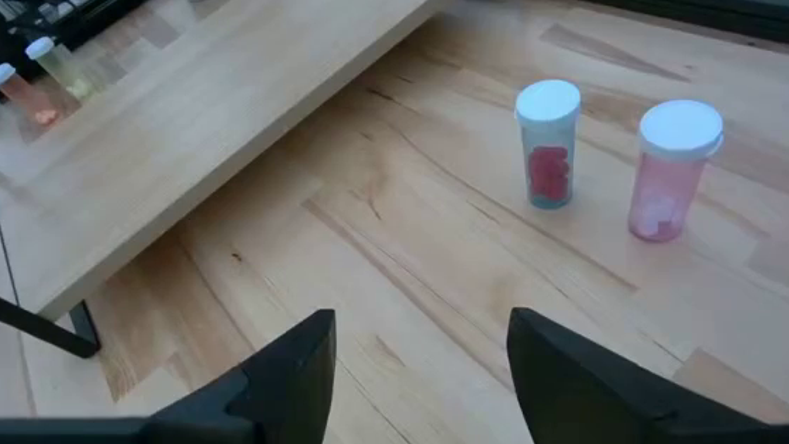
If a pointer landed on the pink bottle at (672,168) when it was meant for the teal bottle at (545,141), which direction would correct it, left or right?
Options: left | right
left

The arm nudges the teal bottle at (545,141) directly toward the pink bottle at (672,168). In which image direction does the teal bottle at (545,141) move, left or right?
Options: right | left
right

